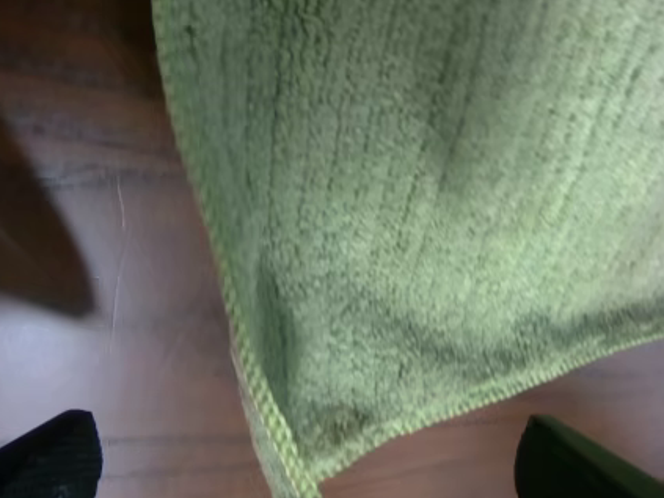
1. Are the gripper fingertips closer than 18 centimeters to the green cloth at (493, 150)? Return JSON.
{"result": true}
